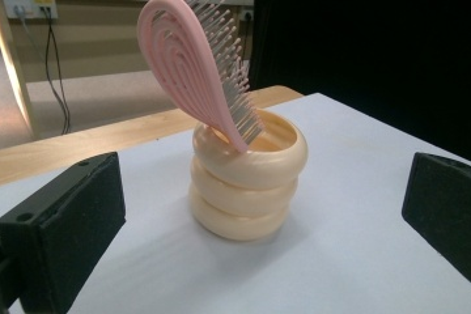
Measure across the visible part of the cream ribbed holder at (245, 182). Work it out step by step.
Actual size ≈ 9.3 cm
Edges: (191, 171), (297, 178)
Apparent size = √((297 - 191)² + (178 - 171)²) = 106 px
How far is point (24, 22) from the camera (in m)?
1.13
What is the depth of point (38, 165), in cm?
34.6
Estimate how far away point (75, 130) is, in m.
1.59
